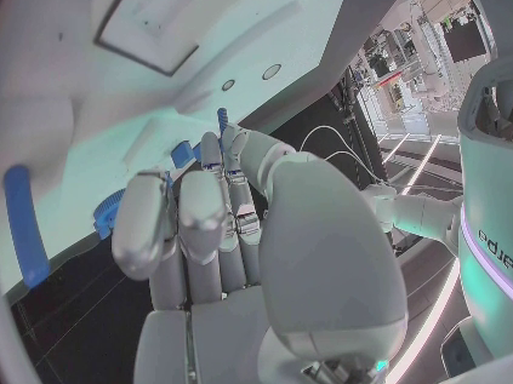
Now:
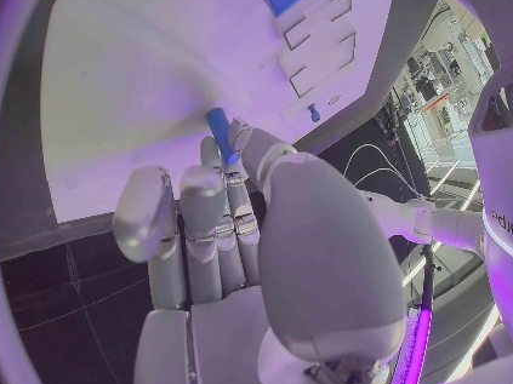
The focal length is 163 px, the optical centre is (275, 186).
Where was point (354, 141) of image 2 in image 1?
[307, 118]
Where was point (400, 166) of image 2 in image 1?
[356, 145]
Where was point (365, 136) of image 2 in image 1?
[319, 112]
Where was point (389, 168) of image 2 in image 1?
[347, 151]
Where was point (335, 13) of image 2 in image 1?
moved
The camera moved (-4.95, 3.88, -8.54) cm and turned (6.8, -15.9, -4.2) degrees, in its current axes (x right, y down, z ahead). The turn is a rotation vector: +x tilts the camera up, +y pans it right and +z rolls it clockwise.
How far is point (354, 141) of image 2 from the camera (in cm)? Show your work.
Same point in image 1: (307, 118)
Lens distortion: too large to triangulate
Depth by eye ≈ 72.1 cm
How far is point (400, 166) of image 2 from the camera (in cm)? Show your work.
Same point in image 1: (356, 145)
Lens distortion: too large to triangulate
Depth by eye ≈ 64.0 cm
